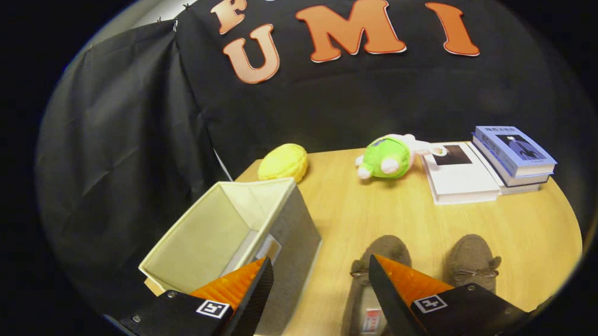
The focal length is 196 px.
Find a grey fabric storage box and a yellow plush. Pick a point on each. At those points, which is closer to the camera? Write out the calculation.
Grey fabric storage box: pixel (288, 236), depth ≈ 25.8 cm
Yellow plush: pixel (283, 163), depth ≈ 56.1 cm
Comparison: 25.8 < 56.1
Answer: grey fabric storage box
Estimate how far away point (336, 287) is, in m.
0.271
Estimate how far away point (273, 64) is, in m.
0.677
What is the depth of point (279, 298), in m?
0.216
